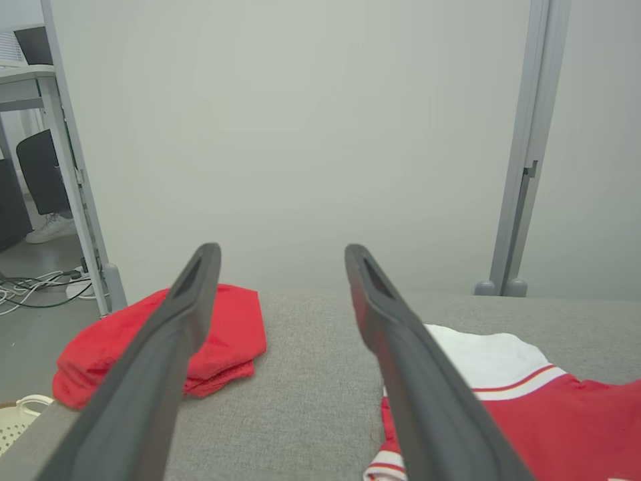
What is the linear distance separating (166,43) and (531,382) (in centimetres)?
82.2

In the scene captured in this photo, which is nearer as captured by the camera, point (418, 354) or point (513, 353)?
point (418, 354)

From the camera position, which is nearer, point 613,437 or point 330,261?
point 613,437

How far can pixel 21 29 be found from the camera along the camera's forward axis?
896 mm

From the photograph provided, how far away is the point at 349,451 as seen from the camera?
0.254 m

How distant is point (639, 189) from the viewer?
2.182ft

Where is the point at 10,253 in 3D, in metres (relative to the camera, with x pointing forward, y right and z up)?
(1.564, -1.651, -0.073)

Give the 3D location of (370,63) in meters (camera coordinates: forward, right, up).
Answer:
(0.625, 0.097, 0.342)

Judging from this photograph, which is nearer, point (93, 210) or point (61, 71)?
point (61, 71)

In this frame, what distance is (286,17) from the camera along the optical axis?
612 millimetres

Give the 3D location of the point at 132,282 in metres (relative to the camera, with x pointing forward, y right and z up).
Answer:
(0.901, -0.543, -0.122)

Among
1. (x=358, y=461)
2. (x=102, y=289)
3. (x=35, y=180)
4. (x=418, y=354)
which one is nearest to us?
(x=418, y=354)

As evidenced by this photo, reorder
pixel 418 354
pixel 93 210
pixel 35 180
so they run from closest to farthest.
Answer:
pixel 418 354
pixel 93 210
pixel 35 180

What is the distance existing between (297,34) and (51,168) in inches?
65.57

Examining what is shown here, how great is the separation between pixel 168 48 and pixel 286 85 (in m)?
0.268

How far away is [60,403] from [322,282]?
575 millimetres

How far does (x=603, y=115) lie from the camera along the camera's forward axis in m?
0.625

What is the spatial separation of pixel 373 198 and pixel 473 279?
29.3 centimetres

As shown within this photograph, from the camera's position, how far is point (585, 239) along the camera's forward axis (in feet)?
2.348

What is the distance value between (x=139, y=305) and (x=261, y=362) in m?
0.148

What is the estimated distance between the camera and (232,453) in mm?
253

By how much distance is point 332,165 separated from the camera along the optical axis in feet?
2.315

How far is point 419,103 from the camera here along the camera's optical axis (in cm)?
64.3
